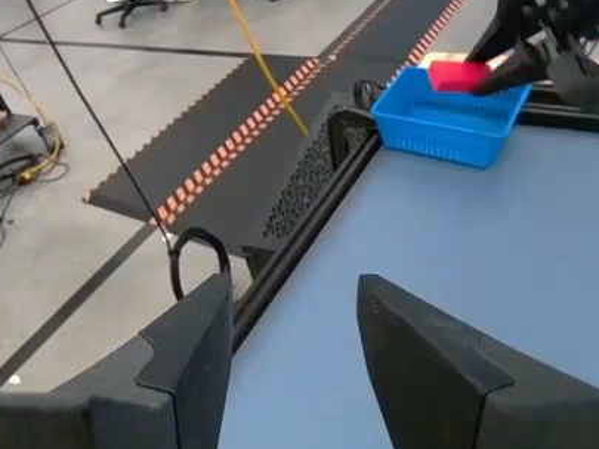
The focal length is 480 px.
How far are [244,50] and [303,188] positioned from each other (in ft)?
7.720

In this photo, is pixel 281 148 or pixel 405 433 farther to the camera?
pixel 281 148

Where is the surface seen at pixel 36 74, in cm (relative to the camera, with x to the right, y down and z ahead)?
(-200.0, -114.2, 342.4)

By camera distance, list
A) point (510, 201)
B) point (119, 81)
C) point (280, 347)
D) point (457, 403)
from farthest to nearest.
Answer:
point (119, 81)
point (510, 201)
point (280, 347)
point (457, 403)

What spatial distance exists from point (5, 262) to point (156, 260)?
71.4cm

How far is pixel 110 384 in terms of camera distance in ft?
0.192

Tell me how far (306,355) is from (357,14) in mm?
3182

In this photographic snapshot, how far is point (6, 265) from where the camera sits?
74.07 inches

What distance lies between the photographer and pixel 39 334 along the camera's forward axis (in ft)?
5.198

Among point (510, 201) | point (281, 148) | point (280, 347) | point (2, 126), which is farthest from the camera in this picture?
point (2, 126)

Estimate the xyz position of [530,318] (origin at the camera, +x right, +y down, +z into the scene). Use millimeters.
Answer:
(189, 77, 415)

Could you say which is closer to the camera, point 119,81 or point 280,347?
point 280,347

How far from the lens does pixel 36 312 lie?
65.52 inches

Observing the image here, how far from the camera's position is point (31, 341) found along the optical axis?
1562 mm

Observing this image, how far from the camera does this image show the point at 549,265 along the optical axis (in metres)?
0.451

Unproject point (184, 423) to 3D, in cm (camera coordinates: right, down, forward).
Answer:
(-1.6, 2.7, 6.4)

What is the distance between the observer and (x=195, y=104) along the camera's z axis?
8.605ft

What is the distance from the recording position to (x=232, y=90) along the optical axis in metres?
2.667

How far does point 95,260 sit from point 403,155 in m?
1.547

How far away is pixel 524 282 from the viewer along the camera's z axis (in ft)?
1.449

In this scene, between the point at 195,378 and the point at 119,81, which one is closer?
the point at 195,378

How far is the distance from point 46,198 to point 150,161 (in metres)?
0.531

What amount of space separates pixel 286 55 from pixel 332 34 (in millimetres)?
343
